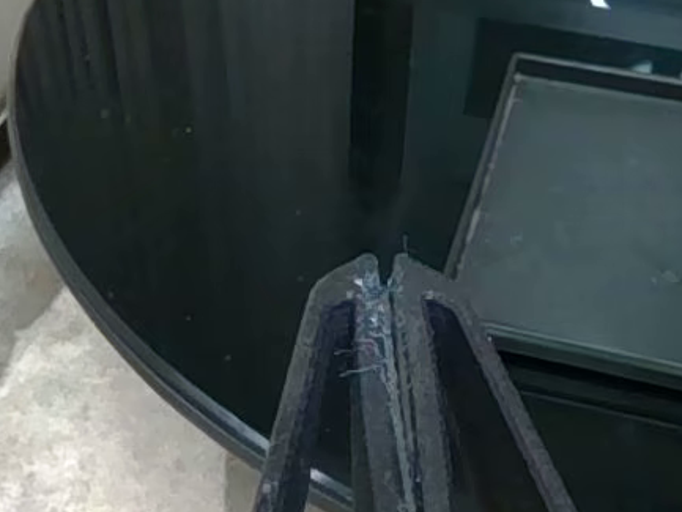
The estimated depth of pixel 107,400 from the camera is 103.3 centimetres.
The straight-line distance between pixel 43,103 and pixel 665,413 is 42.0 centimetres.
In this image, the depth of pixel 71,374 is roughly 105.7 centimetres.
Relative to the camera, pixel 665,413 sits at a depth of 47.3 centimetres.
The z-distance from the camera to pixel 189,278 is 54.1 centimetres.
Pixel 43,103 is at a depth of 65.8 centimetres.
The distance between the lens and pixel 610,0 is 77.2 centimetres.
